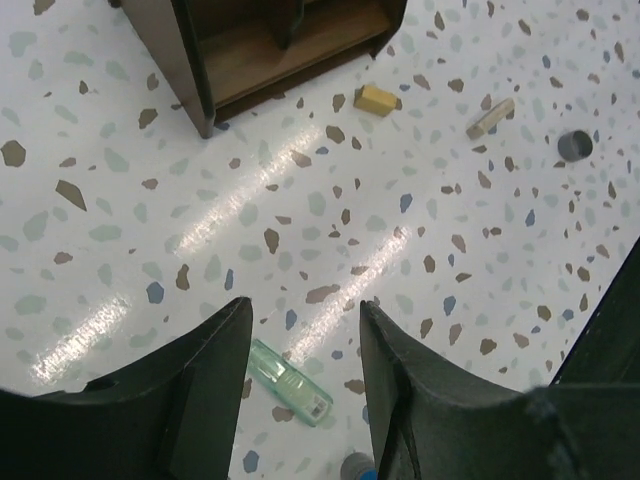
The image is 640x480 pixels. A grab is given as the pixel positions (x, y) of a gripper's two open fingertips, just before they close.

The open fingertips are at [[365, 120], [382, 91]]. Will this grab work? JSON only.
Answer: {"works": true}

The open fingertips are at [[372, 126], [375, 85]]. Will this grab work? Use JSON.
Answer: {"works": true}

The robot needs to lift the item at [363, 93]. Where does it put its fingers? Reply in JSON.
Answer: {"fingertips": [[345, 92], [398, 110]]}

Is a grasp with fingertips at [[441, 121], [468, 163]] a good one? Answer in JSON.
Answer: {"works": false, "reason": "misses"}

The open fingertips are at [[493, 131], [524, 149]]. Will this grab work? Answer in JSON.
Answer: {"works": false, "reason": "finger_hits_object"}

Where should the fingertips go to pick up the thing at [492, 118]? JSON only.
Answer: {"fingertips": [[477, 106], [497, 134]]}

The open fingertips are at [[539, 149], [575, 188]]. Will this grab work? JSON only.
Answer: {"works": false, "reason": "misses"}

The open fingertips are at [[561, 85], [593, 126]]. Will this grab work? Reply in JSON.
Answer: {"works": false, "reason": "misses"}

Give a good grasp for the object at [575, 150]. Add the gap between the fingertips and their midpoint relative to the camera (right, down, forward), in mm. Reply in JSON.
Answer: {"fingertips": [[562, 125], [580, 170]], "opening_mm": 54, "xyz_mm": [272, -106, 428]}

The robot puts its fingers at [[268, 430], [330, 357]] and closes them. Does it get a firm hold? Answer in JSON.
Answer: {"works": true}

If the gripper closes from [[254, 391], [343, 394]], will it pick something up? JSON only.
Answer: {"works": false, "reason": "slips"}

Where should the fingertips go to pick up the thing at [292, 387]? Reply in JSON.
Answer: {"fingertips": [[265, 407], [305, 356]]}

